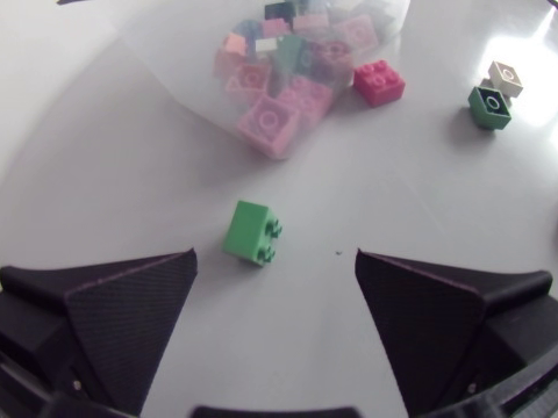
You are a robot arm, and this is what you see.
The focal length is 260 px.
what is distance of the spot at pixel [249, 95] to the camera About 185mm
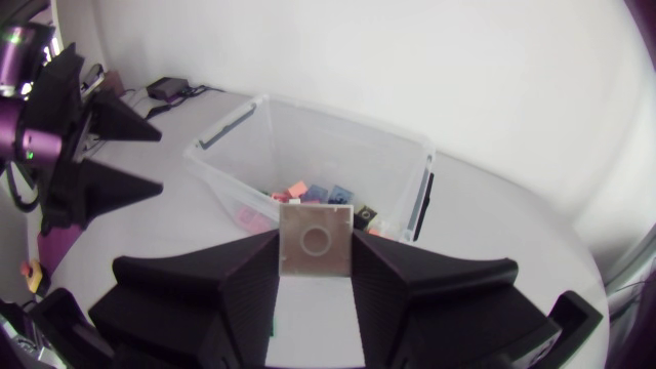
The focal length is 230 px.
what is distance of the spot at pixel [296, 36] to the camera About 534mm
